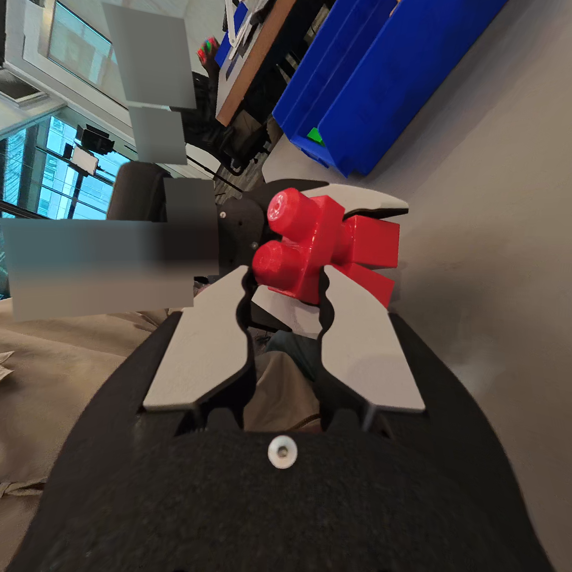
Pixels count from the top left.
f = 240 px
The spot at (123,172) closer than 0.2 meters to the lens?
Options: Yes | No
Yes
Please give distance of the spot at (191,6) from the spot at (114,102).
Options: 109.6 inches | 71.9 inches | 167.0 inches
71.9 inches
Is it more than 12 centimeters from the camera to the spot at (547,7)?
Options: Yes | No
Yes
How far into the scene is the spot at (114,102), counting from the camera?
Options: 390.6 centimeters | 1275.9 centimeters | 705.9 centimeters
390.6 centimeters
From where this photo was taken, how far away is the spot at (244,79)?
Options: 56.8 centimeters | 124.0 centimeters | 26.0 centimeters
56.8 centimeters
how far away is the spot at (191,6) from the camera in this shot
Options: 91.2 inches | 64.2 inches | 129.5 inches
129.5 inches
